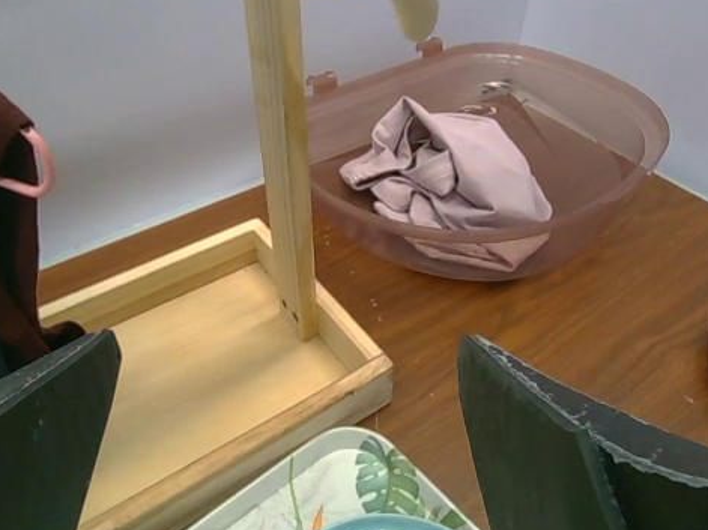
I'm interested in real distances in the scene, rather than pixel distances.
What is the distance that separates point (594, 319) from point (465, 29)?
0.484m

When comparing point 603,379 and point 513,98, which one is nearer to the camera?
point 603,379

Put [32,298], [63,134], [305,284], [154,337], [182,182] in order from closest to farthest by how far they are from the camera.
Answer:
1. [32,298]
2. [305,284]
3. [154,337]
4. [63,134]
5. [182,182]

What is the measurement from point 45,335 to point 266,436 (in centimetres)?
17.2

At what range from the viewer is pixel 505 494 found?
0.378ft

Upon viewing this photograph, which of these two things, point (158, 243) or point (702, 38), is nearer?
point (158, 243)

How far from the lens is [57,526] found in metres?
0.112

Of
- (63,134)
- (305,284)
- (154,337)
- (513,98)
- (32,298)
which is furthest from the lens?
(513,98)

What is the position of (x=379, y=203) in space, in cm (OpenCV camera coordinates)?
(2.9, -7.2, 68.9)

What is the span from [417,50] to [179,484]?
0.635m

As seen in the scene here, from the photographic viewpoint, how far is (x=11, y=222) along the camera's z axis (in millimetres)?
242

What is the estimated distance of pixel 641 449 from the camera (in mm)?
82

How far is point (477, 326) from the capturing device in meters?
0.586

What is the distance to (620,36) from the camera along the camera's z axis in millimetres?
810

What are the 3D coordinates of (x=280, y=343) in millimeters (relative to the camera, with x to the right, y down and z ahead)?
(-71, 74, 558)

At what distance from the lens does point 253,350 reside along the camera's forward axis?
1.810 ft

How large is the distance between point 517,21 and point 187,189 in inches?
22.69

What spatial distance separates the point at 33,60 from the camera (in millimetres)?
548

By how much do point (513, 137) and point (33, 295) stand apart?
64.2 centimetres

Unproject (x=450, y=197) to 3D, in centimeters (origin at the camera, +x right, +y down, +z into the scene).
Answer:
(10.6, -7.5, 65.6)

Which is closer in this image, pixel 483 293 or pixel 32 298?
pixel 32 298

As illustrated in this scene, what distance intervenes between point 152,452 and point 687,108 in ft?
2.488

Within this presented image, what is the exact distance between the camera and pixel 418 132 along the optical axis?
2.344 ft
